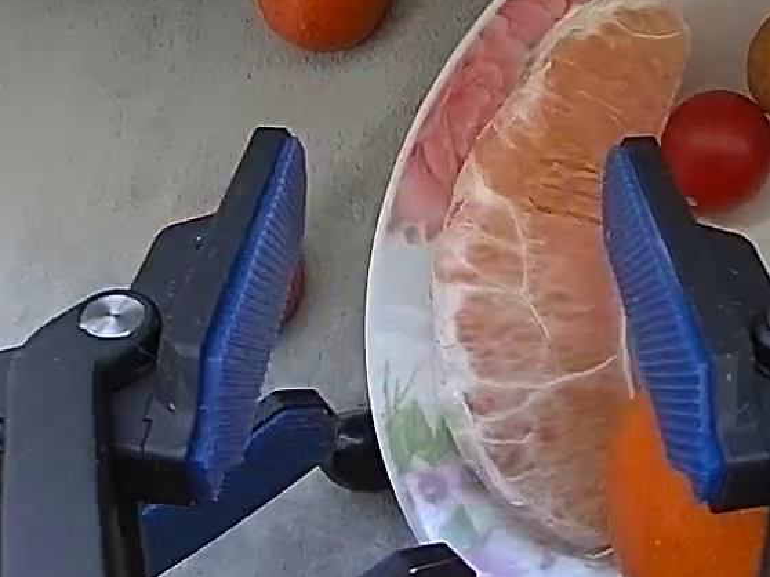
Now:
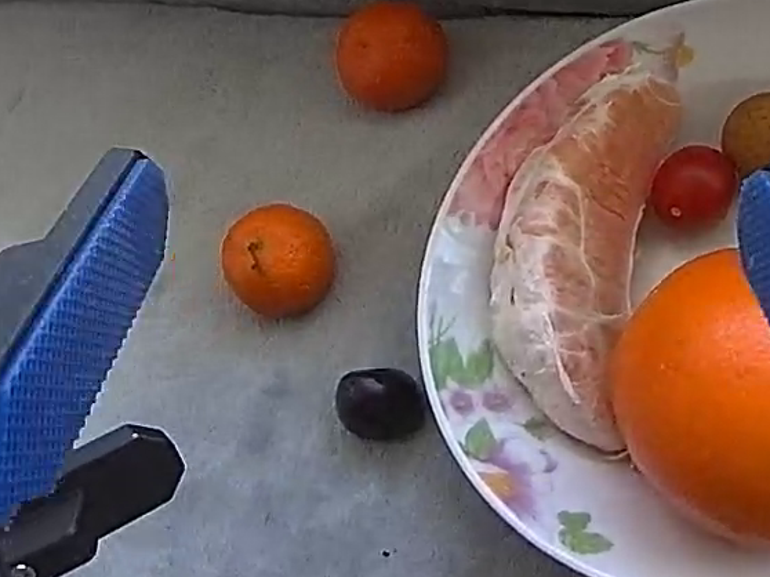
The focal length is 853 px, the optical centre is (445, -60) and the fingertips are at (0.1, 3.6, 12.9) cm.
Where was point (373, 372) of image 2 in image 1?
[341, 425]
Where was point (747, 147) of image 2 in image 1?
out of view
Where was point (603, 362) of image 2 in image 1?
[570, 439]
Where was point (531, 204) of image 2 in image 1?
[448, 232]
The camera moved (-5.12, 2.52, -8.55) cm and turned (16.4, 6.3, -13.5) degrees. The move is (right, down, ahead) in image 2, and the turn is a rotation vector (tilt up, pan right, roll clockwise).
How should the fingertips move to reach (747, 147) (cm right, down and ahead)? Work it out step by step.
In image 1: out of view, so can't triangulate
Depth by eye ≈ 22.7 cm
Right of the camera ≈ 8.6 cm
Down from the camera ≈ 5.9 cm
Offset = (right, down, depth) − fingertips = (8.6, 5.9, 22.7) − (0.1, 3.6, 12.9) = (8.5, 2.3, 9.8) cm
Between the fingers? no
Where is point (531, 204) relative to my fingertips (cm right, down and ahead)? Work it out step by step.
In image 1: (448, 232)
Lens distortion: small
Without the rotation = (448, 232) rotated by (-16.4, -6.3, 13.5) degrees = (235, 526)
Shift in y = 526 − 204 = 322 px
Pixels from centre = 526 − (-60) = 586 px
Depth = (focal length × move down − pixels from centre × move ahead) / shift = (853 × 2.52 − 586 × (-8.55)) / 322 = (2149.56 − (-5010.3)) / 322 = 7159.86 / 322 = 22.2 cm
Right of the camera ≈ 2.3 cm
Down from the camera ≈ 7.1 cm
Offset = (right, down, depth) − fingertips = (2.3, 7.1, 22.2) − (0.1, 3.6, 12.9) = (2.2, 3.5, 9.3) cm
Between the fingers? no
